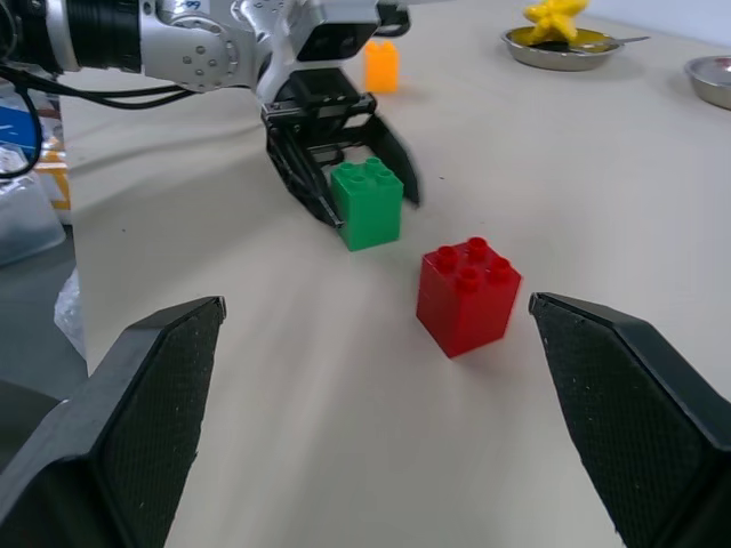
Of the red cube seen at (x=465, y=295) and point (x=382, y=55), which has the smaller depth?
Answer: The red cube seen at (x=465, y=295)
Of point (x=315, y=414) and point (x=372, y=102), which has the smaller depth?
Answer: Point (x=315, y=414)
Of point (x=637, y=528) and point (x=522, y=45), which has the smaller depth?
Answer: Point (x=637, y=528)
